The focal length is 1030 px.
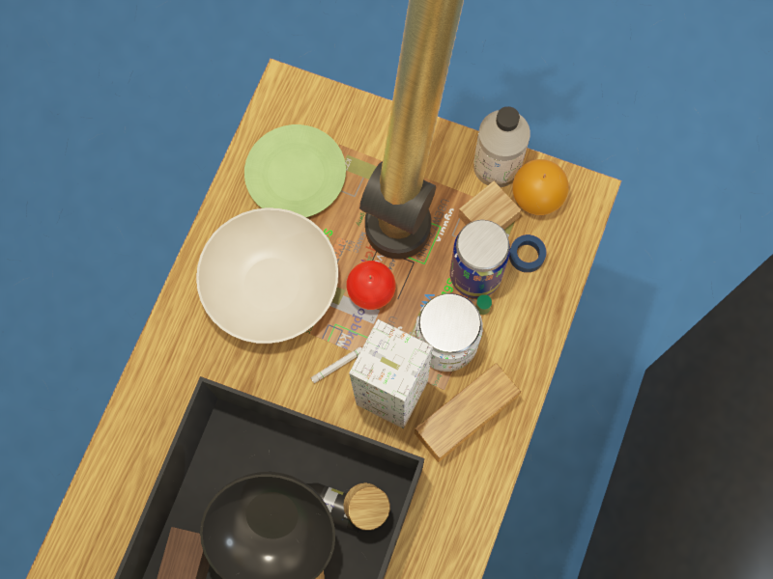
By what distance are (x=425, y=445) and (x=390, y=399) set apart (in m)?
0.172

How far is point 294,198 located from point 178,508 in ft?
1.513

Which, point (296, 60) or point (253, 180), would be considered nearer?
point (253, 180)

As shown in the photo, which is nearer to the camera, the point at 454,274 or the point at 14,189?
the point at 454,274

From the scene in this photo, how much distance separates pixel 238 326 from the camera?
1416 mm

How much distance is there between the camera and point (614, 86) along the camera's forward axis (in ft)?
8.419

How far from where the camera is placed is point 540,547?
88.73 inches

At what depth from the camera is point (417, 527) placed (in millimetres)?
1361

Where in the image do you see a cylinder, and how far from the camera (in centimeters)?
[483, 304], 141.4 centimeters

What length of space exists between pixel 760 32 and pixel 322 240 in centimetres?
166.8

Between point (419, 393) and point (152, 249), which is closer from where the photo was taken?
point (419, 393)

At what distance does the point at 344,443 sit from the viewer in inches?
54.15

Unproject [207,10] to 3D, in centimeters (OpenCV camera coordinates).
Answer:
(-45.8, -71.5, 264.1)

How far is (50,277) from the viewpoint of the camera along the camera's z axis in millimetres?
2442

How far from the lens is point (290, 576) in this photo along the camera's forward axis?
50.64 inches

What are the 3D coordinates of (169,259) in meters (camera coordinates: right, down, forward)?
(-0.515, -0.072, 2.452)

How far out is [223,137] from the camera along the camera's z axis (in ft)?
8.331

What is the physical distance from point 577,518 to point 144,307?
1.099 meters
